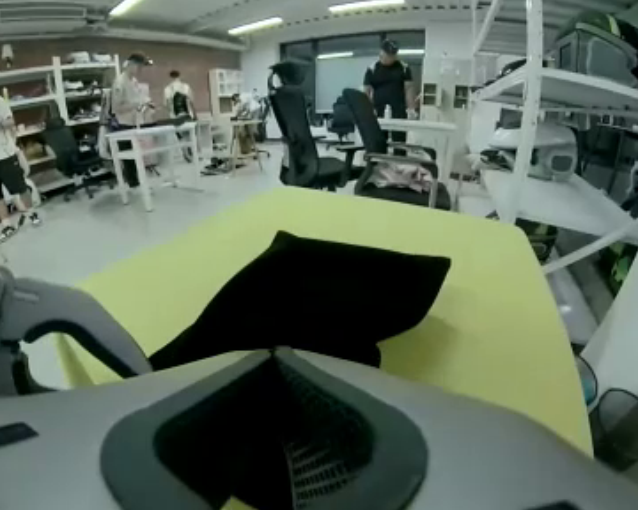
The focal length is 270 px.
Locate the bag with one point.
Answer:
[318, 285]

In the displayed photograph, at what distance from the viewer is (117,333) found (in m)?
0.14

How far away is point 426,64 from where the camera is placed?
13.869 feet

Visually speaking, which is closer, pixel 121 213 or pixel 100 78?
pixel 121 213

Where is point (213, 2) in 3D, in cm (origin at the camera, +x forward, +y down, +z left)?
(305.7, -417.2, 161.4)

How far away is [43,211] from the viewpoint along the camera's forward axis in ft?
7.15

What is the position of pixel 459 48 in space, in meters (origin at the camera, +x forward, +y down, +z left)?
(3.884, -3.631, -2.740)

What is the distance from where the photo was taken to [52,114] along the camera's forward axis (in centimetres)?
241.1

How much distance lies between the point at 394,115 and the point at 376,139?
1417 millimetres

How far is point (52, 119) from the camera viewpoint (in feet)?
7.14

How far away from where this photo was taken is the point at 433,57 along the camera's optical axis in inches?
162.33

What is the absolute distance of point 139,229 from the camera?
1.92 meters

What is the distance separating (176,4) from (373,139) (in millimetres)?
4433

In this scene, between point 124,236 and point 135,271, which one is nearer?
point 135,271

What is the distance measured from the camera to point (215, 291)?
33.9 centimetres

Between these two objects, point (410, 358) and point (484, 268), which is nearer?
point (410, 358)

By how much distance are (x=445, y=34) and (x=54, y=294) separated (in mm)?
6072

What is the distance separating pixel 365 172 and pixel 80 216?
278.5 cm
